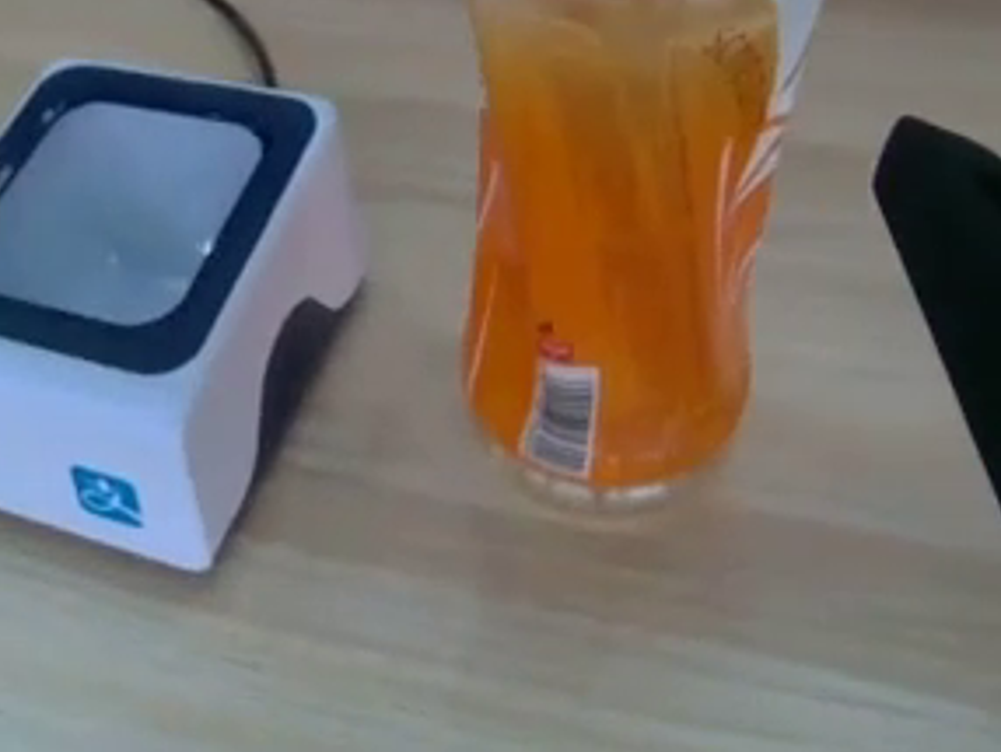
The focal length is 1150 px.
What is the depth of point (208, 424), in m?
0.26
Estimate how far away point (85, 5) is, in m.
0.49
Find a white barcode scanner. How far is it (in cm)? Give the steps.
Location: (173, 246)
Edges: (104, 545), (204, 83)
Size in the image = √((204 - 104)² + (545 - 83)²) = 473 px
Real size ≈ 12.4 cm
Distance from the camera = focal length · real size / size in the image = 1150 · 12.4 / 473 = 30.1 cm
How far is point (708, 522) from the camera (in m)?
0.28
